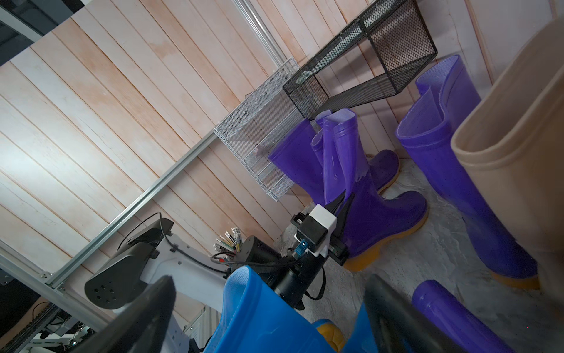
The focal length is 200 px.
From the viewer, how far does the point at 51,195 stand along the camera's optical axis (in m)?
0.584

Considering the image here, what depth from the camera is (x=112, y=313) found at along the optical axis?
63.2 cm

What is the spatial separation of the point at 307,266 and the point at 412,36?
462 mm

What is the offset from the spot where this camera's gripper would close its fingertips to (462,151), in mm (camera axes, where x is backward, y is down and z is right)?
(-48, -66, 139)

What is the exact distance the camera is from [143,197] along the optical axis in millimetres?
652

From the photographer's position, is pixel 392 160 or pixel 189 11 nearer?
pixel 392 160

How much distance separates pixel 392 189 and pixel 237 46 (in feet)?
2.233

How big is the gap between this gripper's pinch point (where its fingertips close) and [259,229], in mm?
717

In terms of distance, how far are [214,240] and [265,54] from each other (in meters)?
0.685

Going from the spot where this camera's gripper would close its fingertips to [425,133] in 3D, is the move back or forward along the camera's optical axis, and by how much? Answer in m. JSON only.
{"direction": "forward", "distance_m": 0.120}

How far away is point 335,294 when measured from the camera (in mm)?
439

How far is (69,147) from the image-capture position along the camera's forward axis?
1.959ft

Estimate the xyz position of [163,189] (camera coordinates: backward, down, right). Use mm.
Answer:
(-686, 48, -374)

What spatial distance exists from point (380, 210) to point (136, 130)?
0.741 metres

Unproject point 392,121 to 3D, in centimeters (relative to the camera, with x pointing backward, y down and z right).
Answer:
(-60.0, -15.0, 37.0)

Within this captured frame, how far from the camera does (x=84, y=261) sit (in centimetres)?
61.9

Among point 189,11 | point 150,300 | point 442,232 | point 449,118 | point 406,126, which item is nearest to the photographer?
point 150,300

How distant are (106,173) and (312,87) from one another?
28.34 inches

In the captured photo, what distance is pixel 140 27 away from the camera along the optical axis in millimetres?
640

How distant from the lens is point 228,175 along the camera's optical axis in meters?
0.744

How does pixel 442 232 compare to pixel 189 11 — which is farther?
pixel 189 11

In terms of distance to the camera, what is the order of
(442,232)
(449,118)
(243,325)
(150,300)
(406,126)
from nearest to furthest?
(150,300) → (243,325) → (449,118) → (406,126) → (442,232)

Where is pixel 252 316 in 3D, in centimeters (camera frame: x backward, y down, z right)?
(-19.2, 12.9, -1.7)

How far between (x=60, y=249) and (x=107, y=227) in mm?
142

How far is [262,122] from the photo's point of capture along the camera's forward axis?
0.705m

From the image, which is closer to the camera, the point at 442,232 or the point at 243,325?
the point at 243,325

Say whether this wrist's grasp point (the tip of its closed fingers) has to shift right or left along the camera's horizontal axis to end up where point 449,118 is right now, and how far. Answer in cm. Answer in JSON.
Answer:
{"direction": "right", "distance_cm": 18.8}
